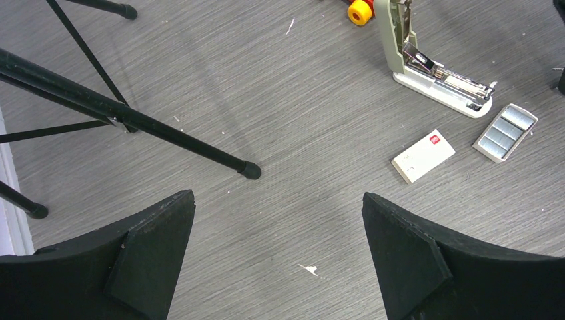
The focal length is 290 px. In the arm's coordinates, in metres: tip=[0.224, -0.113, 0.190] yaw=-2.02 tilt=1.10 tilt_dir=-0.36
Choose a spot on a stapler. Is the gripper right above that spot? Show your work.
Stapler: at (418, 73)
Spot straight below the gripper: (306, 211)
Offset right in the image: about 0.123 m
Offset up in the image: about 0.139 m
Image right, in the arm's axes = (cos(yaw), sin(yaw)) = (cos(-2.02), sin(-2.02)) = (-0.434, -0.901)
Image up, in the arm's axes = (-sin(yaw), cos(yaw)) = (0.901, -0.434)
Move = offset right * image right + offset up * image up = 0.123 * (-0.434, -0.901) + 0.139 * (0.901, -0.434) = (0.072, -0.171) m
Target = tip + move = (0.224, -0.113) + (0.072, -0.171) = (0.296, -0.284) m
Distance to move = sqrt(0.072^2 + (-0.171)^2) = 0.186 m
Lined up (within 0.02 m)? 0.186 >= 0.02, so no
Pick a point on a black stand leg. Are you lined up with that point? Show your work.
Black stand leg: at (36, 210)
Spot straight below the gripper: (306, 211)
Offset right in the image: about -0.339 m
Offset up in the image: about 0.002 m
Image right, in the arm's axes = (cos(yaw), sin(yaw)) = (cos(-2.02), sin(-2.02)) = (-0.434, -0.901)
Image up, in the arm's axes = (-sin(yaw), cos(yaw)) = (0.901, -0.434)
Move = offset right * image right + offset up * image up = -0.339 * (-0.434, -0.901) + 0.002 * (0.901, -0.434) = (0.149, 0.305) m
Target = tip + move = (0.224, -0.113) + (0.149, 0.305) = (0.373, 0.192) m
Distance to move = sqrt(0.149^2 + 0.305^2) = 0.339 m
Lined up (within 0.02 m)? 0.339 >= 0.02, so no
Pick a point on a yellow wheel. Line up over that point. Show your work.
Yellow wheel: at (360, 13)
Spot straight below the gripper: (306, 211)
Offset right in the image: about 0.069 m
Offset up in the image: about 0.222 m
Image right, in the arm's axes = (cos(yaw), sin(yaw)) = (cos(-2.02), sin(-2.02)) = (-0.434, -0.901)
Image up, in the arm's axes = (-sin(yaw), cos(yaw)) = (0.901, -0.434)
Move = offset right * image right + offset up * image up = 0.069 * (-0.434, -0.901) + 0.222 * (0.901, -0.434) = (0.170, -0.159) m
Target = tip + move = (0.224, -0.113) + (0.170, -0.159) = (0.394, -0.272) m
Distance to move = sqrt(0.170^2 + (-0.159)^2) = 0.233 m
Lined up before the move (within 0.02 m)? 0.233 >= 0.02, so no
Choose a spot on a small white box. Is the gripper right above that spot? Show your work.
Small white box: at (430, 151)
Spot straight below the gripper: (306, 211)
Offset right in the image: about 0.131 m
Offset up in the image: about 0.058 m
Image right, in the arm's axes = (cos(yaw), sin(yaw)) = (cos(-2.02), sin(-2.02)) = (-0.434, -0.901)
Image up, in the arm's axes = (-sin(yaw), cos(yaw)) = (0.901, -0.434)
Move = offset right * image right + offset up * image up = 0.131 * (-0.434, -0.901) + 0.058 * (0.901, -0.434) = (-0.005, -0.143) m
Target = tip + move = (0.224, -0.113) + (-0.005, -0.143) = (0.219, -0.256) m
Distance to move = sqrt((-0.005)^2 + (-0.143)^2) = 0.143 m
Lined up (within 0.02 m)? 0.143 >= 0.02, so no
